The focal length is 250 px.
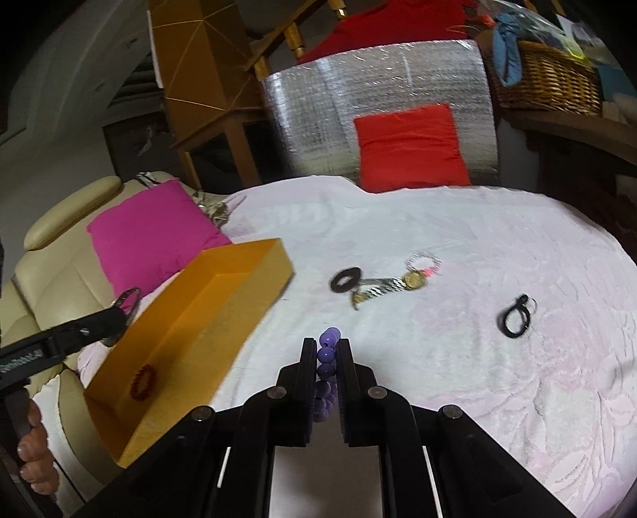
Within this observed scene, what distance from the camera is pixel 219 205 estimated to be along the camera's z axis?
0.712 meters

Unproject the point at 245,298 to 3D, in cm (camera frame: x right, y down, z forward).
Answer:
(-9.3, 2.1, 29.0)

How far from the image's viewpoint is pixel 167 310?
0.369 meters

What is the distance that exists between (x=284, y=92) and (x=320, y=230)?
85.5 cm

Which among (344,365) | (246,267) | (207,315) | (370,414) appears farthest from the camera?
(246,267)

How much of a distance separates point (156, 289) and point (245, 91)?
989 millimetres

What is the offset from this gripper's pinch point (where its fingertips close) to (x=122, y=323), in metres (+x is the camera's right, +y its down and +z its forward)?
(-0.144, -0.006, 0.001)

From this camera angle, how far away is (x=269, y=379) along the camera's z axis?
24.0cm

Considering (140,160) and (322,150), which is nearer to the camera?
(322,150)

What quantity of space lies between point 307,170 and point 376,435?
120.2 cm

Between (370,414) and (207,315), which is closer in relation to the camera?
(370,414)

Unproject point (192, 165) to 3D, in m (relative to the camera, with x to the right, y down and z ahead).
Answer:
(-0.658, -0.587, 1.022)

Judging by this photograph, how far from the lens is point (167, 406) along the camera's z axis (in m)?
0.179

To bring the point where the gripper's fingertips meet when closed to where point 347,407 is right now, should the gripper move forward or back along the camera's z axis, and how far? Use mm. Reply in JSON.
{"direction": "back", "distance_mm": 59}

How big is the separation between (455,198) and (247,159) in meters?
0.863

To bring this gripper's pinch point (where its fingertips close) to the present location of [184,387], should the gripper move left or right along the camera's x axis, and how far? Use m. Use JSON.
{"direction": "left", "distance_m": 0.139}

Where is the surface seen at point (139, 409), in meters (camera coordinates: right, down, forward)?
(-0.251, 0.177, 0.232)

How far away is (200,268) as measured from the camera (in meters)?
0.439

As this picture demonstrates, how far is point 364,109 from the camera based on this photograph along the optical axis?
2.763 ft

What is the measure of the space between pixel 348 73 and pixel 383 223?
31.66 inches

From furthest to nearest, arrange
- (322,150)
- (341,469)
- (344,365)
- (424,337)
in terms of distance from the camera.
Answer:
(322,150)
(424,337)
(341,469)
(344,365)

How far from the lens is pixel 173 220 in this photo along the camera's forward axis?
1.986 ft

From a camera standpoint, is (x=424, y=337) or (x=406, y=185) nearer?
(x=424, y=337)

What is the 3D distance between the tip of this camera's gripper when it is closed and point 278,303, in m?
0.226

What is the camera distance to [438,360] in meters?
0.202

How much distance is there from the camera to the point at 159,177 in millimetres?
917

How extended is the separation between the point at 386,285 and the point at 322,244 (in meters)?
0.189
